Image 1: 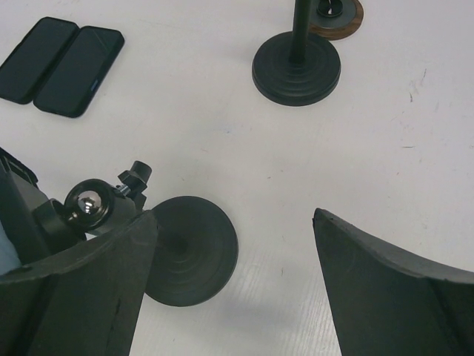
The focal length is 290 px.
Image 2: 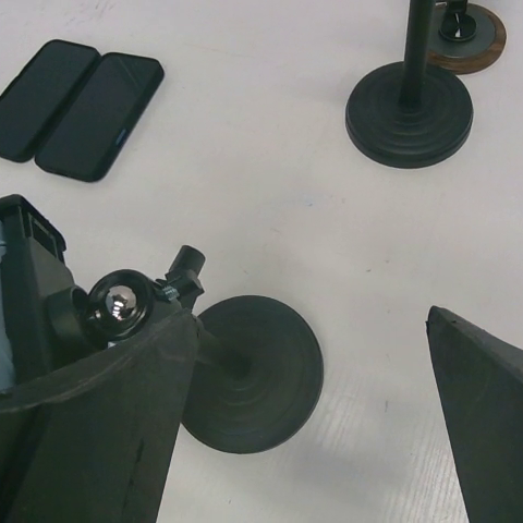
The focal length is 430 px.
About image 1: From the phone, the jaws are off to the right as seen in the photo.
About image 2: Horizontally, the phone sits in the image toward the left.
